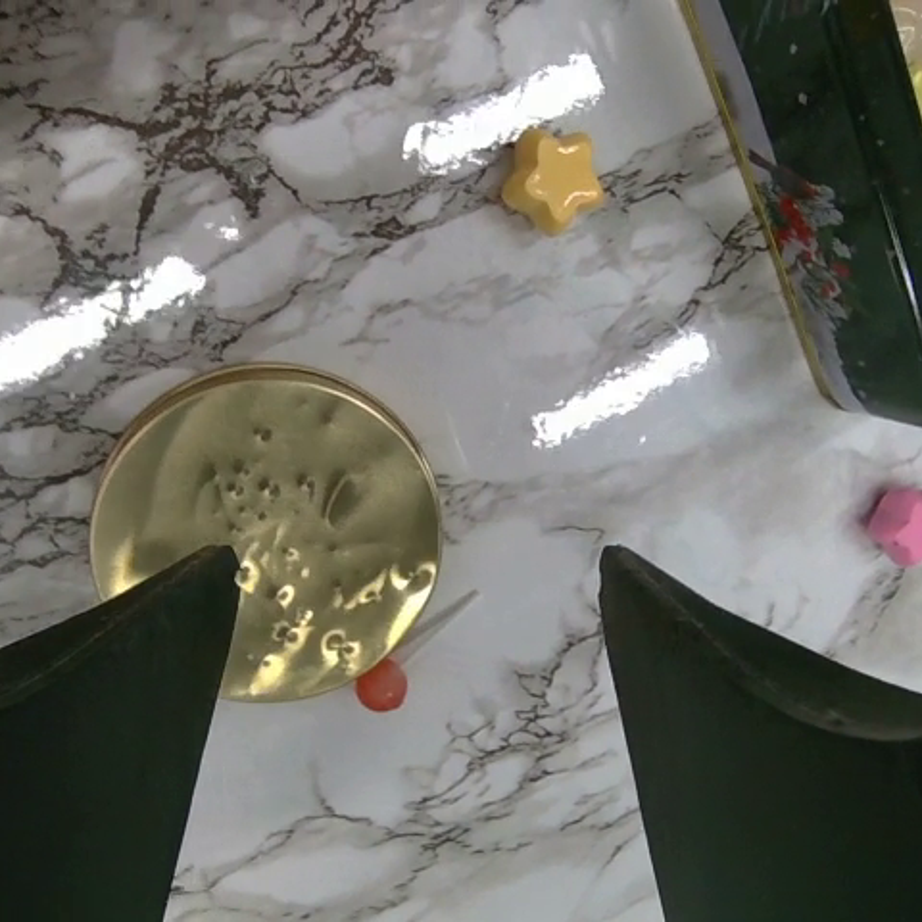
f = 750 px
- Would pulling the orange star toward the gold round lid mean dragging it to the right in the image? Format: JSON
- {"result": "no"}
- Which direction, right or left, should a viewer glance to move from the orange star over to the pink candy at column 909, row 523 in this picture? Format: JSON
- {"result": "right"}
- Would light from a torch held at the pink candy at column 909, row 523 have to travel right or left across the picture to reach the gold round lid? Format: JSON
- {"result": "left"}
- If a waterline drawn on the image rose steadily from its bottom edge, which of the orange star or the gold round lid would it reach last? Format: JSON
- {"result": "the orange star"}
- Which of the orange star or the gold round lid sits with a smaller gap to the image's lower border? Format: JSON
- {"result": "the gold round lid"}
